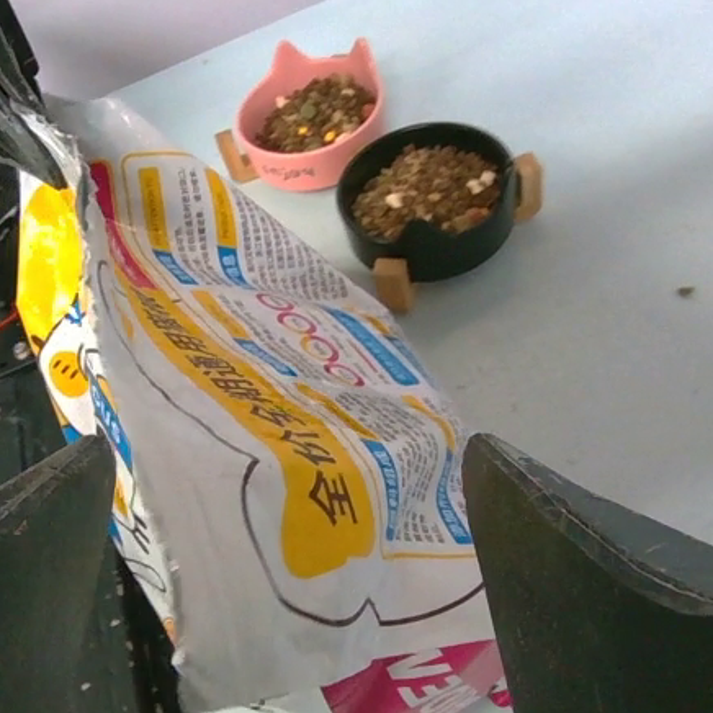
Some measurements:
Given the small black bowl at [440, 255] and the pink bowl at [291, 170], return the one farther from the camera. Return JSON.
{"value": "pink bowl"}

distance camera the kibble at [326, 110]
Measure in centimetres. Return JSON.
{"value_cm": 59.3}

What's your best estimate of how long the kibble at [326, 110] is? Measure in centimetres. Return JSON.
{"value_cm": 10.4}

